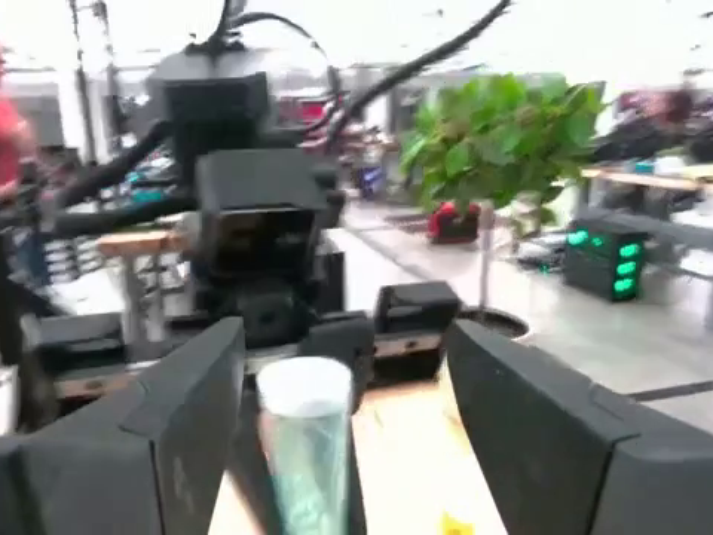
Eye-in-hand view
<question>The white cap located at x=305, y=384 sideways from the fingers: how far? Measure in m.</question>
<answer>Left 0.010 metres.</answer>
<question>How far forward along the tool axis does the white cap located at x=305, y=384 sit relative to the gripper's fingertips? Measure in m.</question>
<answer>0.024 metres.</answer>
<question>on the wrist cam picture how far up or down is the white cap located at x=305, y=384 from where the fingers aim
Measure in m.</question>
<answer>Down 0.026 metres.</answer>
